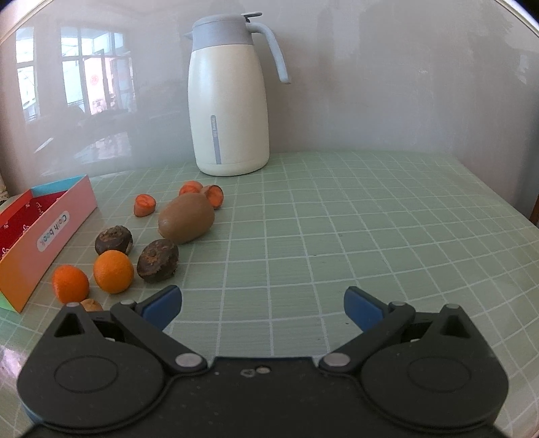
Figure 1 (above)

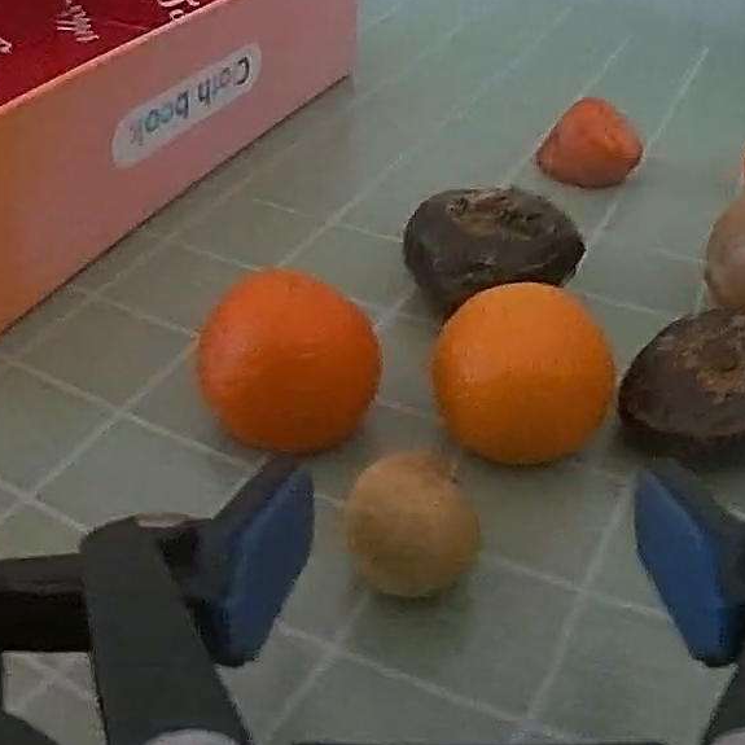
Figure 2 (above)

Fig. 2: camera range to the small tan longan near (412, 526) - 0.16 meters
